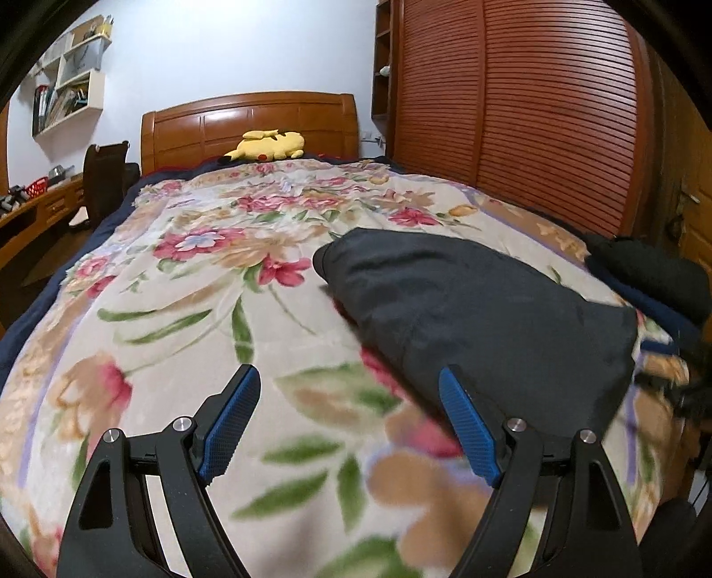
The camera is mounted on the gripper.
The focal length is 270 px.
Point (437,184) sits 80.9 centimeters from the camera.
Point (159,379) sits 22.0 centimeters from the camera.
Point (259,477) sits 16.0 centimeters from the camera.
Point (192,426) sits 6.8 centimeters from the camera.
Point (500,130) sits 76.2 centimeters from the camera.
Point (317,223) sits 58.2 centimeters from the camera.
